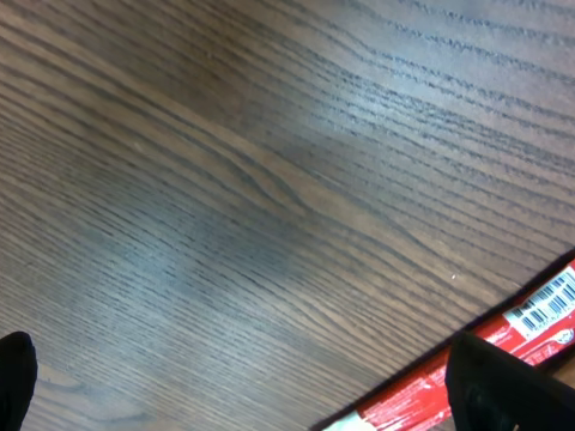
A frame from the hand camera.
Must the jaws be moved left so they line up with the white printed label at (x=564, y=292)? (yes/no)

No

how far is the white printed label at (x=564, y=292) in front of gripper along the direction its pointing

Roughly 6.2 cm ahead of the tips.

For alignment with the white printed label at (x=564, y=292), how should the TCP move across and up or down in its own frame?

It's 14.0 cm to the right and 2.8 cm down.

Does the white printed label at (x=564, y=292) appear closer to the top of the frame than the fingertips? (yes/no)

Yes.

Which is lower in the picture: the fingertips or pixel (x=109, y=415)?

Pixel (x=109, y=415) is lower in the picture.

